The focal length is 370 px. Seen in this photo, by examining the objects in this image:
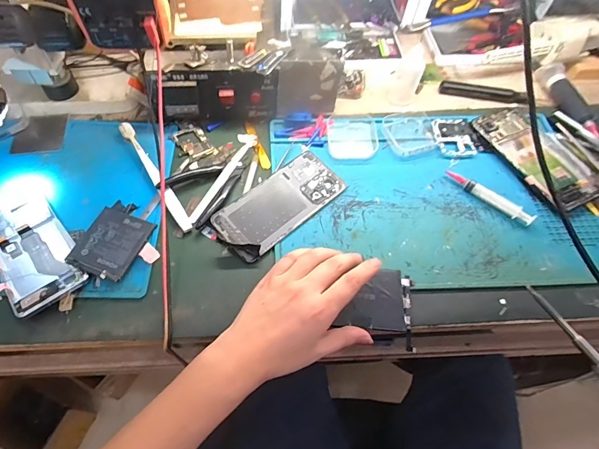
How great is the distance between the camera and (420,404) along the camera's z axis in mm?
639

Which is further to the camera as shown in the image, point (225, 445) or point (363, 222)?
point (225, 445)

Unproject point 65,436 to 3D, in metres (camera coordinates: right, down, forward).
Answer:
(-0.554, 0.501, 0.825)

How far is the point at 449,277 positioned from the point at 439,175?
13.6 cm

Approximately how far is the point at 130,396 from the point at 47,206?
0.759m

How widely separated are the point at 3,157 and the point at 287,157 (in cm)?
36.5

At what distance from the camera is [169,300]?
0.363 m

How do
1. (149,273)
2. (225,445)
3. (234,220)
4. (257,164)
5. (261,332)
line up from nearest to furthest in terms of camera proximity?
(261,332) → (149,273) → (234,220) → (257,164) → (225,445)

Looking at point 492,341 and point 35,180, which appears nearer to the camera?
point 35,180

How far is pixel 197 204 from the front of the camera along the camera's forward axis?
1.418ft

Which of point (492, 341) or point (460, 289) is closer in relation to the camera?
point (460, 289)

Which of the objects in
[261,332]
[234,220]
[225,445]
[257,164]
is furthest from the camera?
[225,445]

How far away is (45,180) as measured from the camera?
16.78 inches

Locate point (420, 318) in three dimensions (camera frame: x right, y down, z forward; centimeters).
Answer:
(11.9, 9.4, 38.4)

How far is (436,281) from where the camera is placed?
1.325ft

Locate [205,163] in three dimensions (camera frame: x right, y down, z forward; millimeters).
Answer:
(-120, -77, 463)

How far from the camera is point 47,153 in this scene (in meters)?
0.448

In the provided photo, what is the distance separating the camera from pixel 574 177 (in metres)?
0.479

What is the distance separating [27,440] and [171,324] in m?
0.852

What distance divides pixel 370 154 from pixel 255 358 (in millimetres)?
301

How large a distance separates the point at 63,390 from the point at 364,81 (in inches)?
38.05

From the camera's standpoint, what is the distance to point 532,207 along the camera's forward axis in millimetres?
458

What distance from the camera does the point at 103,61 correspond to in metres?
0.517
